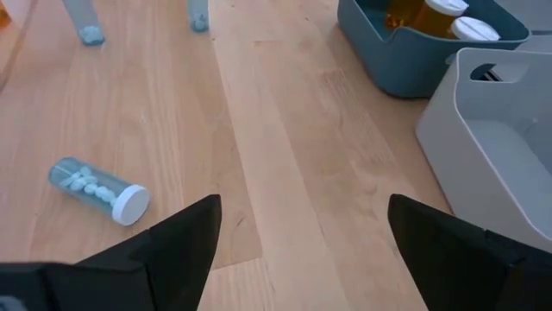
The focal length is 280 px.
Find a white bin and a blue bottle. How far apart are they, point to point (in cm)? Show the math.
White bin: at (484, 130), depth ≈ 29.2 cm
Blue bottle: at (84, 24), depth ≈ 27.6 cm
Difference in the image plane ≈ 42.3 cm
Depth difference = 29.2 - 27.6 = 1.6 cm
Total distance = sqrt(difference in the image plane^2 + depth difference^2) = sqrt(42.3^2 + 1.6^2) = 42.3 cm
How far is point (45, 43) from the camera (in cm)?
28.2
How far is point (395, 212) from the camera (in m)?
0.10
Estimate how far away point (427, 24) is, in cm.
32.1
